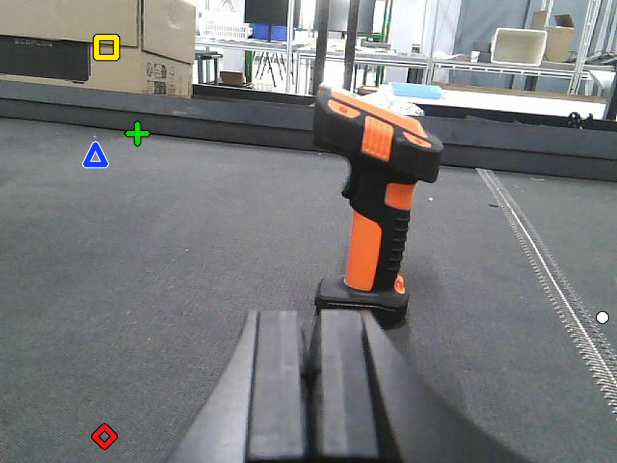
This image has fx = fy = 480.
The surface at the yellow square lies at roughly 953mm from the camera.
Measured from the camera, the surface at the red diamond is 273mm away.
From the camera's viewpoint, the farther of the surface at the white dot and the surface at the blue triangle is the surface at the blue triangle.
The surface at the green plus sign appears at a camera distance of 971mm.
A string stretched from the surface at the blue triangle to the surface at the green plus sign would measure 171mm.
